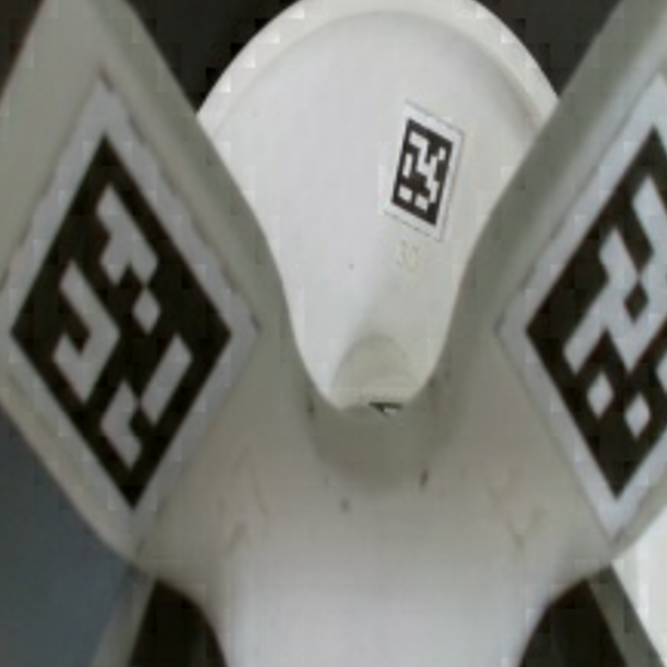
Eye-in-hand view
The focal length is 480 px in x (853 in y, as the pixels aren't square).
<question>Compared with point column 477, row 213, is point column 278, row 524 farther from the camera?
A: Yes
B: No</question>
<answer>B</answer>
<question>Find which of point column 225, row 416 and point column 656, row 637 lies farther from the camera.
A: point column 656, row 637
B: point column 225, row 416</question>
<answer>A</answer>
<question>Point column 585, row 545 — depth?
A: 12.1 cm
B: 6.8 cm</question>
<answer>B</answer>
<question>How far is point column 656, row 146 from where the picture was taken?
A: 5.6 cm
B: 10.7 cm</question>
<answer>A</answer>
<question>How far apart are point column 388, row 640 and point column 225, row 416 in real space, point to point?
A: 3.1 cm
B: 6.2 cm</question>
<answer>A</answer>
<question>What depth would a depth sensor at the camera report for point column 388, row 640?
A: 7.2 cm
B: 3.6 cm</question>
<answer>A</answer>
